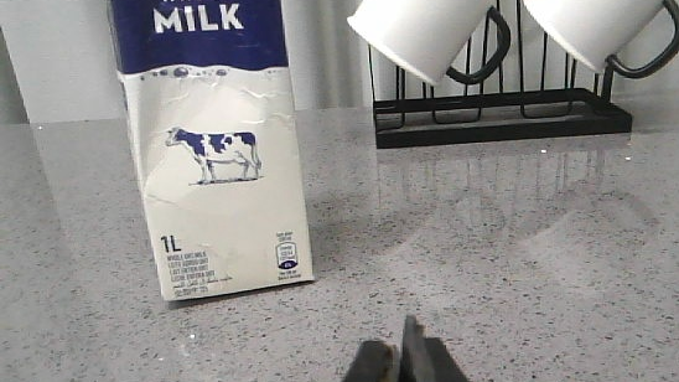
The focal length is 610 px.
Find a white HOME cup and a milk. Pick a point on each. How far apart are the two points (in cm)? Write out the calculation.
White HOME cup: at (592, 11), depth: about 47.0 cm
Milk: at (205, 77), depth: about 26.5 cm
Gap across the image: about 25.5 cm
Depth gap = 47.0 - 26.5 = 20.5 cm
Distance = sqrt(gap across the image^2 + depth gap^2) = sqrt(25.5^2 + 20.5^2) = 32.7 cm
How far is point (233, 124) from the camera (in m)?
0.275
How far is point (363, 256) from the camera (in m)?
0.350
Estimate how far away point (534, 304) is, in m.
0.293
